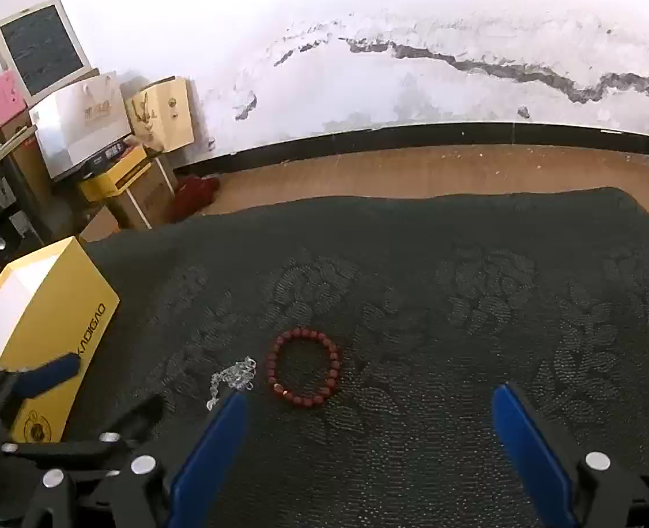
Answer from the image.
Question: Find the real distance, not the image one, between point x=642, y=242 and point x=278, y=453. Measure in millimeters. Return JSON.
Answer: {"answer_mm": 401}

Question: Depth to point x=278, y=453, please. Measure in millimeters. Return JSON.
Answer: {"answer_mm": 215}

Question: Give the 3D distance separating point x=472, y=119 and point x=453, y=134. Measure in millimeters. Return JSON.
Answer: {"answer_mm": 112}

